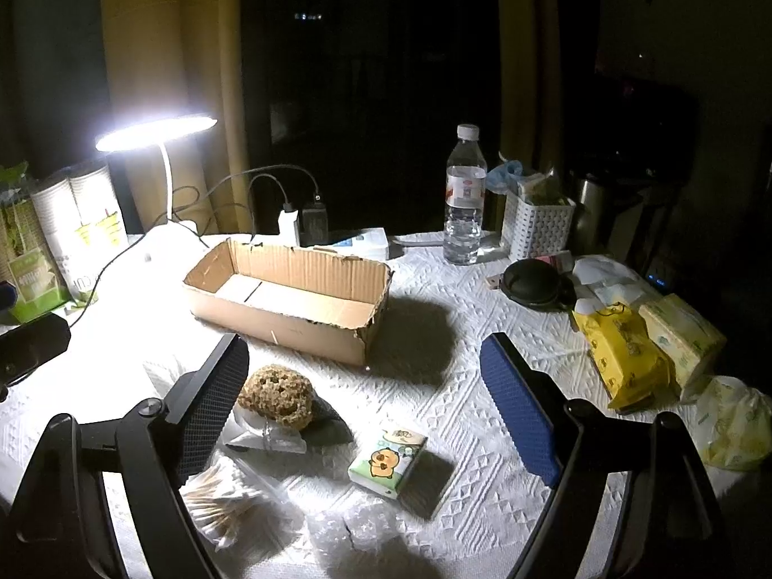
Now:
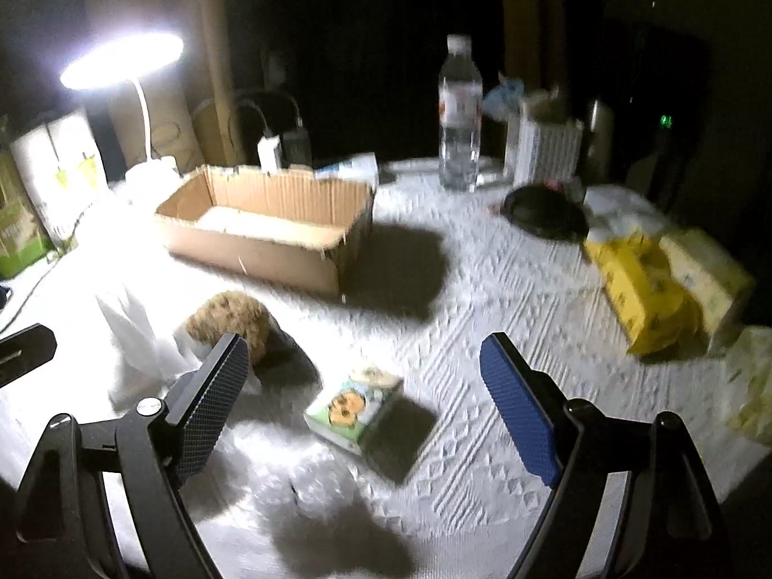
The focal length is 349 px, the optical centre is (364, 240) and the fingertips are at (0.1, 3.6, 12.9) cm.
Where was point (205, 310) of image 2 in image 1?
[255, 384]
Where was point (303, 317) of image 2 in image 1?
[333, 385]
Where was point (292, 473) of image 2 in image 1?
[346, 517]
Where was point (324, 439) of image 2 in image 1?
[364, 488]
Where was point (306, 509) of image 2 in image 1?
[360, 544]
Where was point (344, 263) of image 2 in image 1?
[370, 339]
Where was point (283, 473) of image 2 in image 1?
[339, 517]
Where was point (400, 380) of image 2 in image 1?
[425, 438]
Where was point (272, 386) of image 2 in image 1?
[314, 446]
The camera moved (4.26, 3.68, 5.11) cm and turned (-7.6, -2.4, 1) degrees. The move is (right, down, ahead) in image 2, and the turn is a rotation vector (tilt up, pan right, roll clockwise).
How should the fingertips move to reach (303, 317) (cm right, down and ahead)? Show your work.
Same point in image 1: (333, 385)
Lens distortion: small
Without the rotation = (333, 385) rotated by (7.6, 2.4, -1) degrees = (351, 333)
Parallax in x = 351 - 303 = 48 px
Pixels from centre = 351 - 364 = -13 px
Depth = (focal length * move right - pixels from centre * move ahead) / parallax = (349 * 4.26 - (-13) * 5.11) / 48 = (1486.74 - (-66.43)) / 48 = 1553.17 / 48 = 32.4 cm
Right of the camera ≈ -5.8 cm
Down from the camera ≈ 7.4 cm
Offset = (right, down, depth) - fingertips = (-5.8, 7.4, 32.4) - (0.1, 3.6, 12.9) = (-5.9, 3.8, 19.5) cm
Between the fingers? no
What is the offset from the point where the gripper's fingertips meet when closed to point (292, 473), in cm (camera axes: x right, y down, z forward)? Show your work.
Same point in image 1: (346, 517)
Lens distortion: too large to triangulate
Depth ≈ 17.3 cm
Right of the camera ≈ -4.3 cm
Down from the camera ≈ 14.1 cm
Offset = (right, down, depth) - fingertips = (-4.3, 14.1, 17.3) - (0.1, 3.6, 12.9) = (-4.4, 10.5, 4.4) cm
Between the fingers? no
